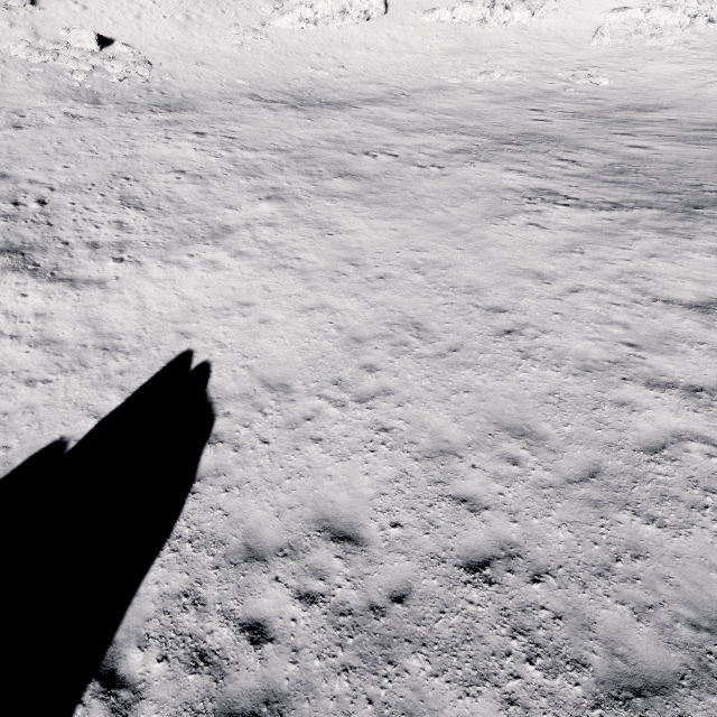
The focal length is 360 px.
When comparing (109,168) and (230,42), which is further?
(230,42)

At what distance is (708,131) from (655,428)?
2509cm

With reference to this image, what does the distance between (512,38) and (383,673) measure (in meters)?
51.0

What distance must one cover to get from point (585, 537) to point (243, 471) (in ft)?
21.5

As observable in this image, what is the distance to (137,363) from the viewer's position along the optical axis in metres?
10.4

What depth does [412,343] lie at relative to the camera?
9.94 metres

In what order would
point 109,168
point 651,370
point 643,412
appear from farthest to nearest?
point 109,168, point 651,370, point 643,412

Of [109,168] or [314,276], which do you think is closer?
[314,276]

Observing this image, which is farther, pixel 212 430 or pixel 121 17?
pixel 121 17

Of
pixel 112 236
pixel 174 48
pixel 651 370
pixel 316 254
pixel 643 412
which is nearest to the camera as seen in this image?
pixel 643 412

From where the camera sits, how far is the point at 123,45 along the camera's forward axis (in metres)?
31.5

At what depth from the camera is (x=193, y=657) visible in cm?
555

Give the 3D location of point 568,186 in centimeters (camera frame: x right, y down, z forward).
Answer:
(908, -743, 1549)

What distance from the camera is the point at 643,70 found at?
3170 centimetres

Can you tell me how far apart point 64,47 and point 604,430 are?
46472 mm

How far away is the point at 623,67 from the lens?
32.3 meters

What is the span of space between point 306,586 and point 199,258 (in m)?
12.0

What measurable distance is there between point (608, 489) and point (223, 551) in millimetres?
7146

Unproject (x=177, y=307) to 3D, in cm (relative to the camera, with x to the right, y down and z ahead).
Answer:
(-606, -171, 1202)

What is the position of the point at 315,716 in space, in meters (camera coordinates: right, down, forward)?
(-0.59, 4.88, 4.89)

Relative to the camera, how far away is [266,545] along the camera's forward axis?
21.8ft

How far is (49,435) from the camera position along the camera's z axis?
348 inches

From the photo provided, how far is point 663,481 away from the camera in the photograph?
254 inches
